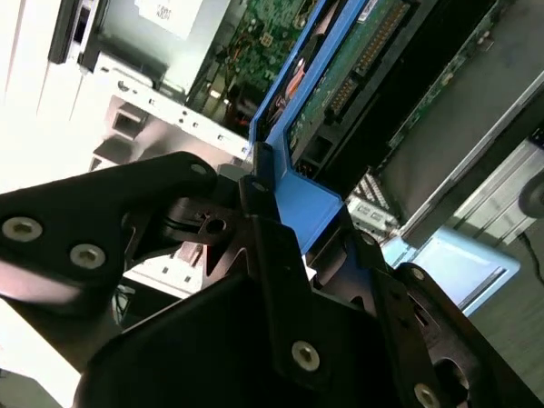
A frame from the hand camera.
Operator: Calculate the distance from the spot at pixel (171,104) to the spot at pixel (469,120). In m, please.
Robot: Approx. 0.282 metres.
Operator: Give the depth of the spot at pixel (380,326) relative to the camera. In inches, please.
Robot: Approx. 3.3 inches.
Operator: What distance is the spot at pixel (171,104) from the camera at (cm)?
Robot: Approx. 27.9 centimetres.
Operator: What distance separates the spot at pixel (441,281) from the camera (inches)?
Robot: Approx. 22.2 inches.
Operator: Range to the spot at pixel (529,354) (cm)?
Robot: Approx. 200.9 centimetres.
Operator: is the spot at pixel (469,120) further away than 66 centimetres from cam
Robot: No.
